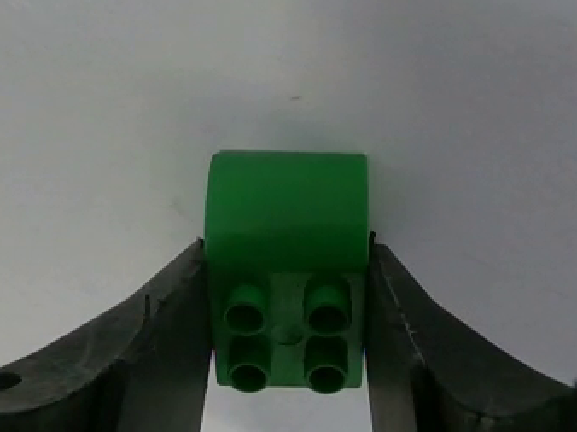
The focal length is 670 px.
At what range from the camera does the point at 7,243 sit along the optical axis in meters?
0.16

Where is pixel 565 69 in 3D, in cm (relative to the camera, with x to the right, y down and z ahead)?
(5.3, -2.8, 12.3)

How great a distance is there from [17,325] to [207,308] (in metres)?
0.06

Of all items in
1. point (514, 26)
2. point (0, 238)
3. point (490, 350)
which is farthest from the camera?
point (0, 238)

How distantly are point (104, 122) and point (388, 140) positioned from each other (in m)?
0.06

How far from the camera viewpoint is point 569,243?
145 mm

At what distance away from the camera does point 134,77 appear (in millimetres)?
131

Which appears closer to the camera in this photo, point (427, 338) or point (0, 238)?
point (427, 338)

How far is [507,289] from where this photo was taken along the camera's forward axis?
154 millimetres

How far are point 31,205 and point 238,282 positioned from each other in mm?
51

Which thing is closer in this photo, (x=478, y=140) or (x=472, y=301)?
(x=478, y=140)

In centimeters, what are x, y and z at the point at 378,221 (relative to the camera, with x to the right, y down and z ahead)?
(2.0, 0.1, 14.6)

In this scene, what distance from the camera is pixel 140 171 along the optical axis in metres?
0.14

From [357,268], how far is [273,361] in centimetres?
2.9

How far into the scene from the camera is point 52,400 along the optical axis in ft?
0.22

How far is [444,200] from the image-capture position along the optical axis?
14.2cm

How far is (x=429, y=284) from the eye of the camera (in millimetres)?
154

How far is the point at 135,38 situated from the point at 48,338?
8.6 cm

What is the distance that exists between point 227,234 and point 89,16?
0.160 ft

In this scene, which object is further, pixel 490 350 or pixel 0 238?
pixel 0 238

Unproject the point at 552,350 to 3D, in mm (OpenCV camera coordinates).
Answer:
(65, 33, 164)

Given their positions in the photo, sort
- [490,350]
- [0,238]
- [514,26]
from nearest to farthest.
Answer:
[490,350] < [514,26] < [0,238]

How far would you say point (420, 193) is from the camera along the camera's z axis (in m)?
0.14
